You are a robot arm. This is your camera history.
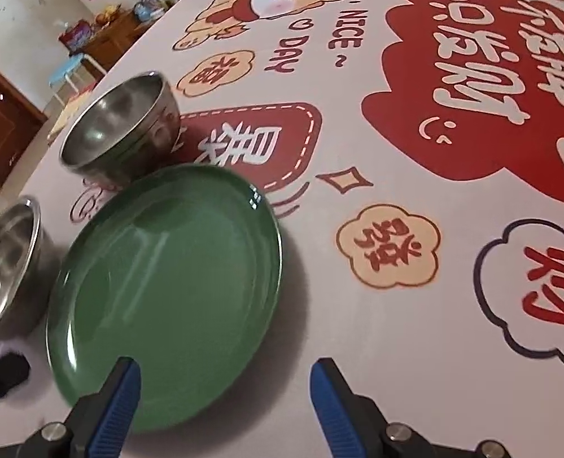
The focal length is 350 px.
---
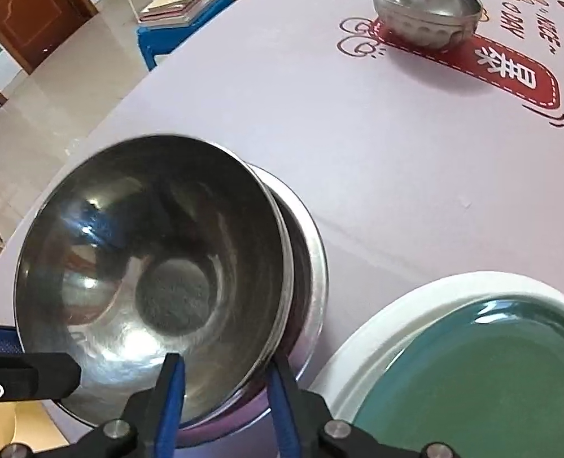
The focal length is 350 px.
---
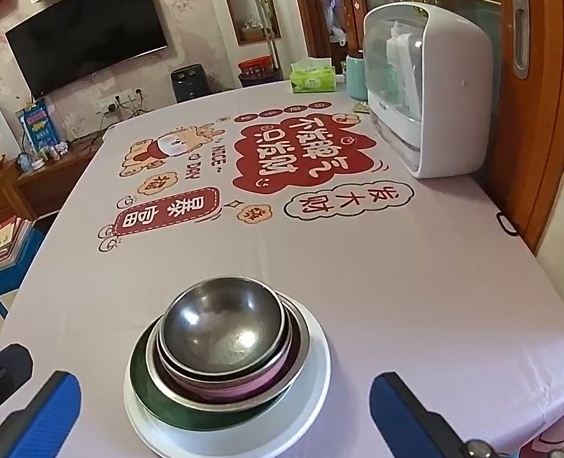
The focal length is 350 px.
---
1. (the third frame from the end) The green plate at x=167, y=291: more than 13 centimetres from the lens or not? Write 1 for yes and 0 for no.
1
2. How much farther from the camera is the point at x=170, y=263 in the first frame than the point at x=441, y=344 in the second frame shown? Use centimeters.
6.6 centimetres
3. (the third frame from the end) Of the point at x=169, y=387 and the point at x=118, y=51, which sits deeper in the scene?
the point at x=118, y=51
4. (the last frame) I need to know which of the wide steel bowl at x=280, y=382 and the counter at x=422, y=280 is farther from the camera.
the counter
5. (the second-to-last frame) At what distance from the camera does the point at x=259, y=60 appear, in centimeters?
31.2 centimetres
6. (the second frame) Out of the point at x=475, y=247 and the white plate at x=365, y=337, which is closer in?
the white plate at x=365, y=337
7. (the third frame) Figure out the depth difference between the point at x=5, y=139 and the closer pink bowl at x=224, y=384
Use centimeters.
180.6 centimetres
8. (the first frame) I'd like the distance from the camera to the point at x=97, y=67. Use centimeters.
199.8 centimetres
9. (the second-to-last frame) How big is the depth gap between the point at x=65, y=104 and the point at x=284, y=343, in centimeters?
164.3 centimetres
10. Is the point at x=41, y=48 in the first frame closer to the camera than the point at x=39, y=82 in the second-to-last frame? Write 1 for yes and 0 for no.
0
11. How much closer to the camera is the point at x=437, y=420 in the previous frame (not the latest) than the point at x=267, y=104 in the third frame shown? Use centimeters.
84.9 centimetres
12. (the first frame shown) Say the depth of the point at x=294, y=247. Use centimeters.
19.4 centimetres
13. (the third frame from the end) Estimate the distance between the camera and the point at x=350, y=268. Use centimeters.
17.8 centimetres
